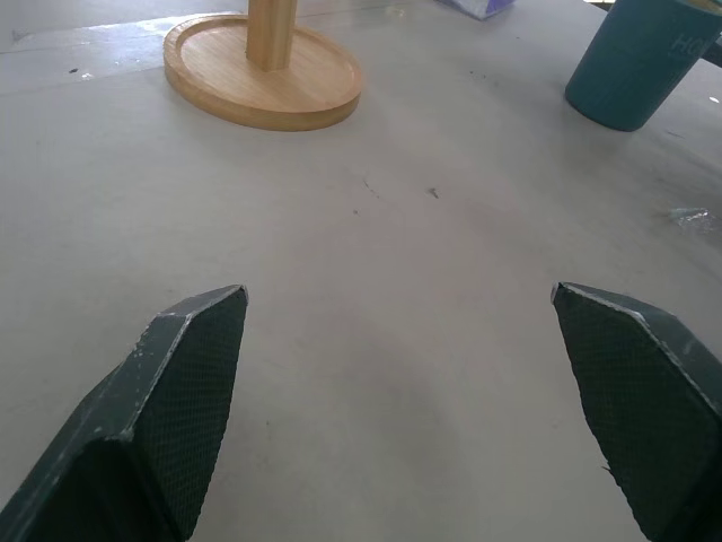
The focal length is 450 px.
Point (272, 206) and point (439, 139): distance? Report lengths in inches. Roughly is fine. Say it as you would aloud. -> Five inches.
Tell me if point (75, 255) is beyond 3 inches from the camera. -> Yes.
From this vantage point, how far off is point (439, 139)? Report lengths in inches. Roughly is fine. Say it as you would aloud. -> Eleven inches.
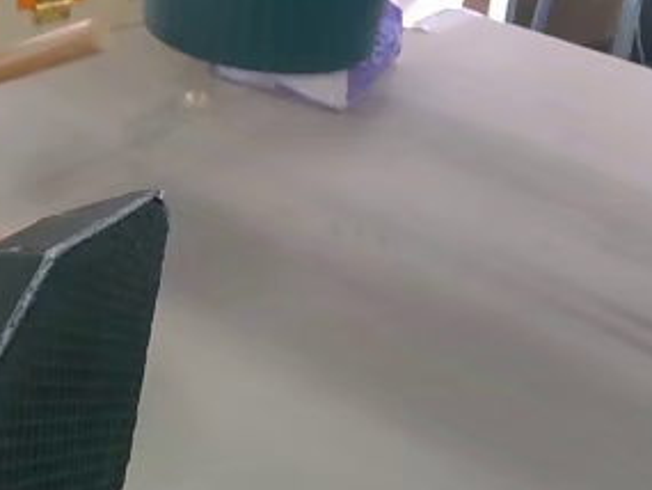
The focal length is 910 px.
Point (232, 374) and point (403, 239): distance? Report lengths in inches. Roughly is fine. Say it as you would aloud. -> Five inches.
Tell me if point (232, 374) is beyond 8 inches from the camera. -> Yes.
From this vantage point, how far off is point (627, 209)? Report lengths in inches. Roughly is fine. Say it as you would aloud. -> Nineteen inches.
